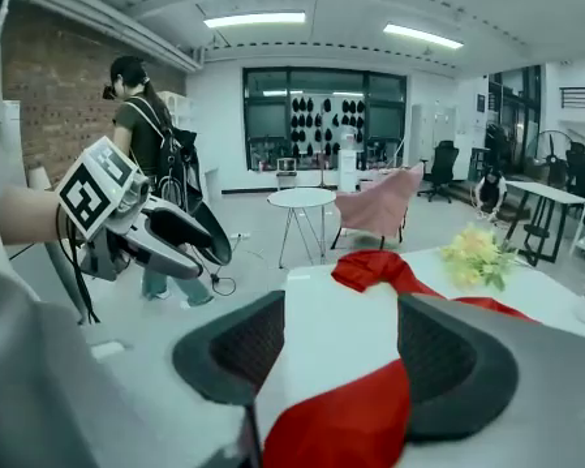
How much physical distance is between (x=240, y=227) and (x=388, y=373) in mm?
2549

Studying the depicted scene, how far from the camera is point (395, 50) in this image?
2.33m

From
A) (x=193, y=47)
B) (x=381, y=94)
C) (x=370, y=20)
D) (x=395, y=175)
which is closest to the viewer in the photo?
(x=395, y=175)

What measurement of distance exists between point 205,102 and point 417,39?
413.4cm

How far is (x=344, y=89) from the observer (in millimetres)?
3258

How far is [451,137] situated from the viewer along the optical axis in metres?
2.87

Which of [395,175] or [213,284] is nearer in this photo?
[395,175]

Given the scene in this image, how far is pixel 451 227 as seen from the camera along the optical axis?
81.67 inches

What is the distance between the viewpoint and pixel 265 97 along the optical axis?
3.43 meters

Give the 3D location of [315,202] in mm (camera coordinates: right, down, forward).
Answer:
(148, -201, 1254)

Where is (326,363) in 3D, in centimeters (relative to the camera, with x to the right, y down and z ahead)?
(4.0, 18.2, 25.7)

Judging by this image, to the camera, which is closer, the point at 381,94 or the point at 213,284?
the point at 213,284

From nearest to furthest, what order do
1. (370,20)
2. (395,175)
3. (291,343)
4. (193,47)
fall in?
(291,343), (395,175), (370,20), (193,47)

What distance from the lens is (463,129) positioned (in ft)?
9.87

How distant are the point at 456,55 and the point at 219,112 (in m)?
4.80

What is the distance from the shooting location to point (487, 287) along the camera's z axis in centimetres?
28.4

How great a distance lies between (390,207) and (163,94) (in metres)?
3.45

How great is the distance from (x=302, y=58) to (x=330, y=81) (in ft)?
2.43

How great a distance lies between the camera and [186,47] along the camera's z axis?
248.3 cm

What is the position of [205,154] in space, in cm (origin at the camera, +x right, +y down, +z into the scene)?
(-180.1, -151.2, 368.1)

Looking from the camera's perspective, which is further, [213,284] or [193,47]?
[193,47]

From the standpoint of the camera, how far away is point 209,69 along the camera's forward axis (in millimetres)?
3030

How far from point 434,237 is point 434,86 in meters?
3.58
